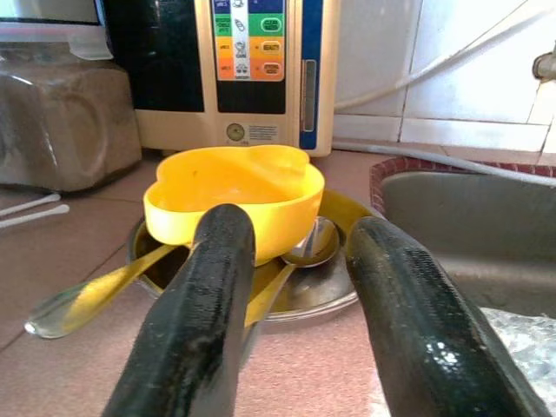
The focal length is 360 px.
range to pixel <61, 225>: 10.8 in
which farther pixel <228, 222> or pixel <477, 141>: Pixel <477, 141>
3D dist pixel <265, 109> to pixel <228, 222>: 11.0 in
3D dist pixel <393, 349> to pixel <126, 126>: 13.7 in
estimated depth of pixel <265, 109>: 13.7 in
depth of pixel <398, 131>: 19.3 in
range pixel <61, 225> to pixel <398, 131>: 16.5 in
